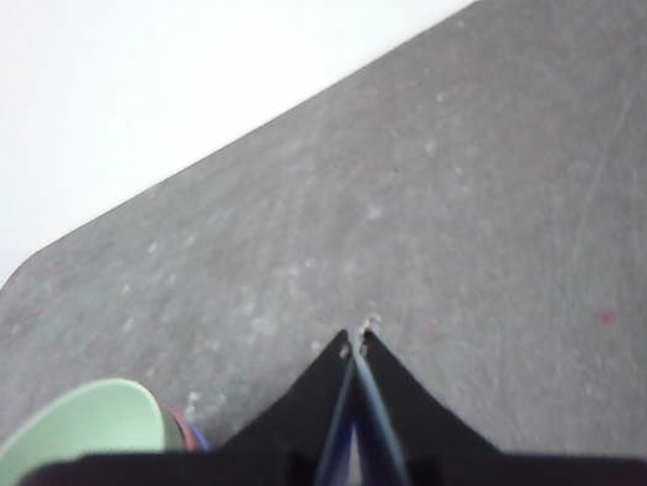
forward fingertip travel left to the green bowl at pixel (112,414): 16 cm
the green bowl vertical alignment error from the gripper axis, hand camera: 15 cm down
the green bowl left-right relation to gripper: left
